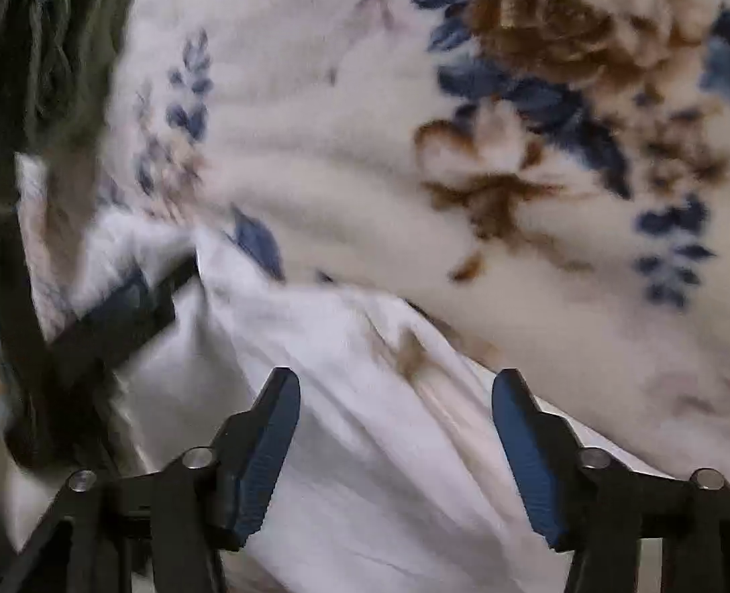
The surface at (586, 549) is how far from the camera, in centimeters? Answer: Close to 5.0 cm.
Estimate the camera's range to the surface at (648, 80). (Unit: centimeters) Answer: Roughly 8.8 cm.
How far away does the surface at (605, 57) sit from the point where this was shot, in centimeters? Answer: Estimated at 9.4 cm.
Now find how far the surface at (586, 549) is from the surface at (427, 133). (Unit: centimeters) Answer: approx 13.2 cm
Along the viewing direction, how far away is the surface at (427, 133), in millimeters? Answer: I'd say 136 mm.
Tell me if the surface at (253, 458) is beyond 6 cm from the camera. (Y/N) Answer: Y
